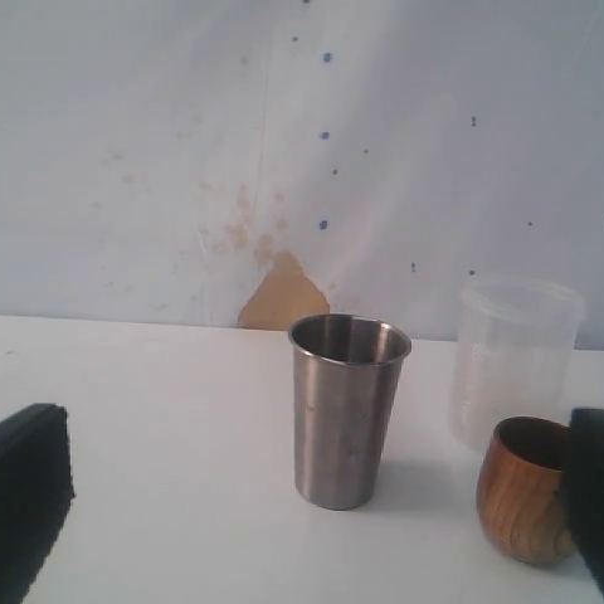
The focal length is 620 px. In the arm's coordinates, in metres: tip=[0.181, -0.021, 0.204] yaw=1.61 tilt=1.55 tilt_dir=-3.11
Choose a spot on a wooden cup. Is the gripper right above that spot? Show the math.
Wooden cup: at (521, 491)
Spot straight below the gripper: below the picture
Offset right in the picture: about 0.151 m
Offset up in the picture: about 0.214 m
Picture right, in the arm's axes = (cos(yaw), sin(yaw)) = (cos(1.61), sin(1.61)) = (-0.039, 0.999)
Picture up, in the arm's axes = (-sin(yaw), cos(yaw)) = (-0.999, -0.039)
Move = offset right * picture right + offset up * picture up = 0.151 * (-0.039, 0.999) + 0.214 * (-0.999, -0.039) = (-0.220, 0.143) m
Goal = tip + move = (0.181, -0.021) + (-0.220, 0.143) = (-0.039, 0.122) m
Distance to move = sqrt((-0.220)^2 + 0.143^2) = 0.262 m
Lined up (within 0.02 m)? 0.262 >= 0.02, so no
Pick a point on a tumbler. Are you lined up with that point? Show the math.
Tumbler: at (345, 409)
Spot straight below the gripper: below the picture
Offset right in the picture: about 0.039 m
Offset up in the picture: about 0.252 m
Picture right, in the arm's axes = (cos(yaw), sin(yaw)) = (cos(1.61), sin(1.61)) = (-0.039, 0.999)
Picture up, in the arm's axes = (-sin(yaw), cos(yaw)) = (-0.999, -0.039)
Move = offset right * picture right + offset up * picture up = 0.039 * (-0.039, 0.999) + 0.252 * (-0.999, -0.039) = (-0.253, 0.029) m
Goal = tip + move = (0.181, -0.021) + (-0.253, 0.029) = (-0.072, 0.008) m
Distance to move = sqrt((-0.253)^2 + 0.029^2) = 0.255 m
Lined up (within 0.02 m)? 0.255 >= 0.02, so no
